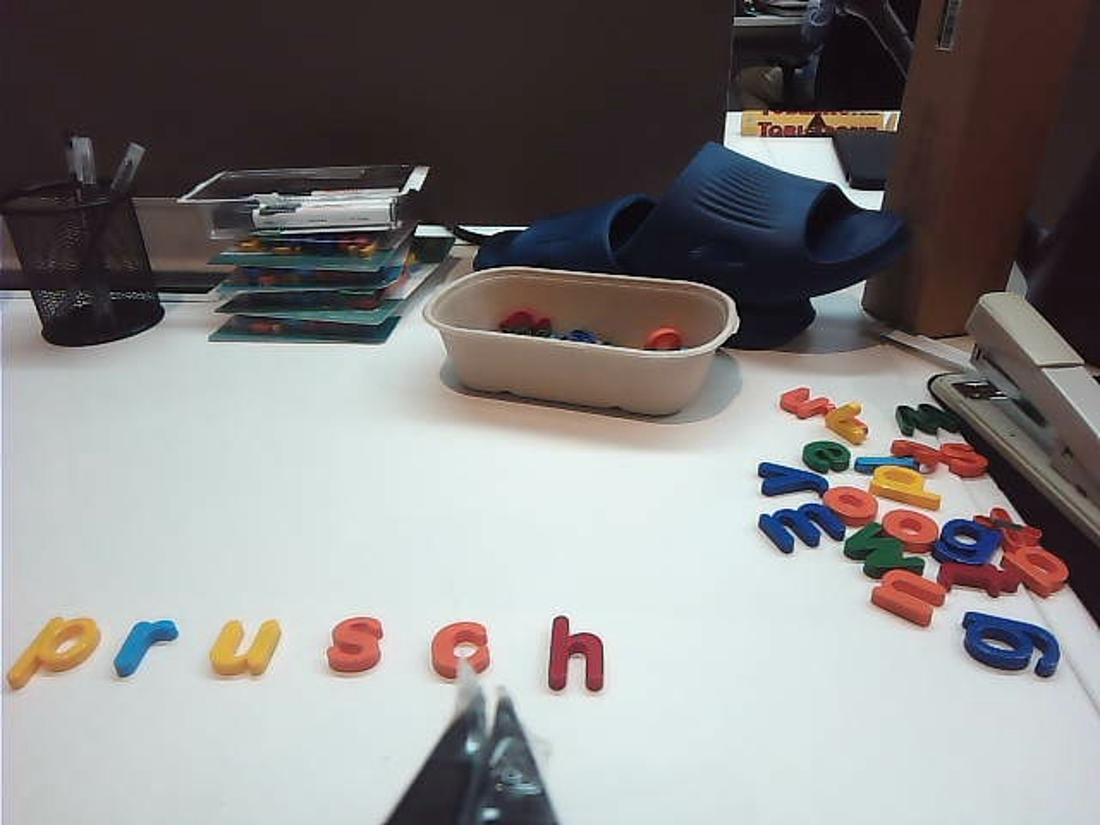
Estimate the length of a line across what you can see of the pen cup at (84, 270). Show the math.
Actual span ≈ 12.5 cm
Edge pixels: (59, 183), (105, 341)
Apparent span = √((105 − 59)² + (341 − 183)²) = 165 px
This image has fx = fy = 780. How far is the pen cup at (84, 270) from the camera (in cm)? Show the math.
Depth = focal length × actual span / apparent span = 780 × 12.5 / 165 = 59.1 cm
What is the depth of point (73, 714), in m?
0.281
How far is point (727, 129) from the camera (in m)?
1.181
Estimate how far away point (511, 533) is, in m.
0.365
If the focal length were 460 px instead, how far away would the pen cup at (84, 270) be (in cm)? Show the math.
Depth = focal length × actual span / apparent span = 460 × 12.5 / 165 = 34.8 cm
